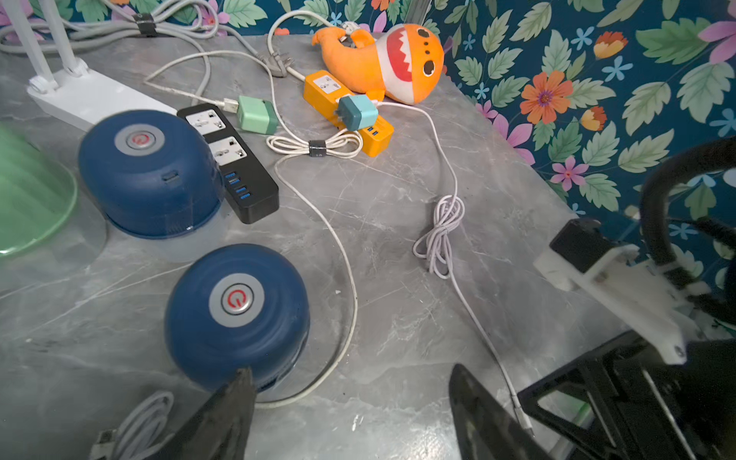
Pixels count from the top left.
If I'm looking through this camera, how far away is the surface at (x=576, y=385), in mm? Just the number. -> 159
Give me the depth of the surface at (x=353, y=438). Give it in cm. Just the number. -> 22.4
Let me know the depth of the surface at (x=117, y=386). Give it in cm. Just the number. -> 20.3
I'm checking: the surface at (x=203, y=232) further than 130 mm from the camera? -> yes
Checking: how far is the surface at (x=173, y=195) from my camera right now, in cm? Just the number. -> 18.6
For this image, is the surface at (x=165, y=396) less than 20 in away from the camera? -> yes
